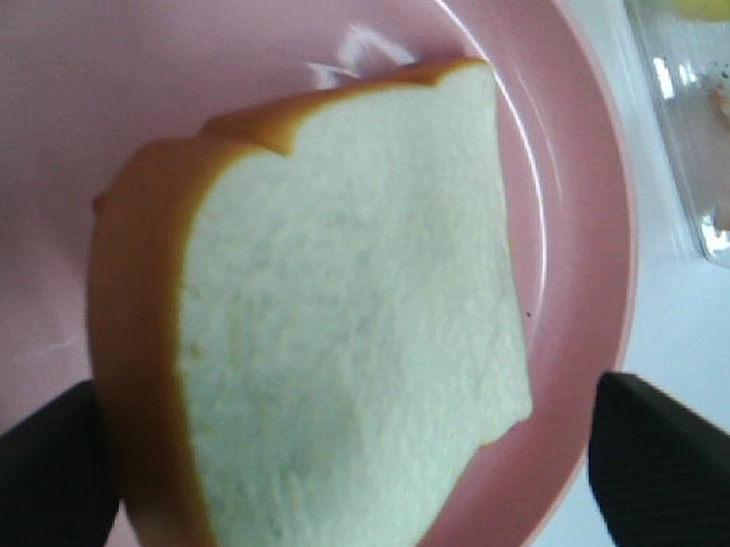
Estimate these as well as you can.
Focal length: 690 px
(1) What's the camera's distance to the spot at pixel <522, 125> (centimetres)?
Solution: 21.1 centimetres
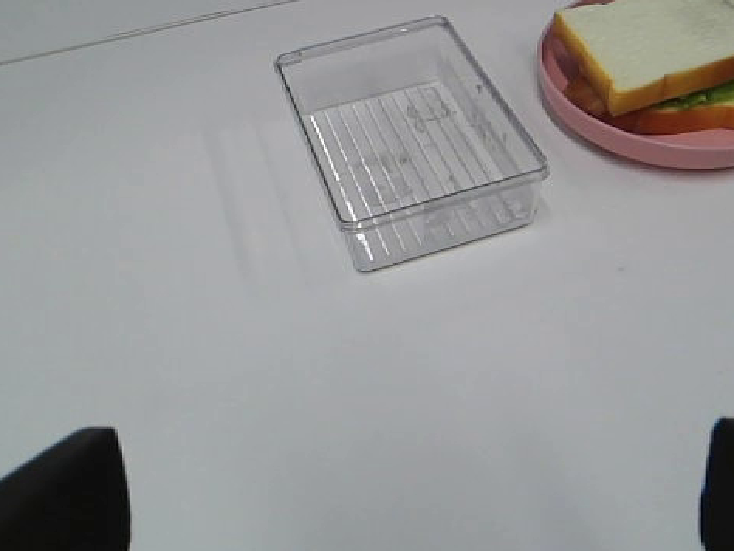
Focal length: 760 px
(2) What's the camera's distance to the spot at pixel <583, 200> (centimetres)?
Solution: 50.0 centimetres
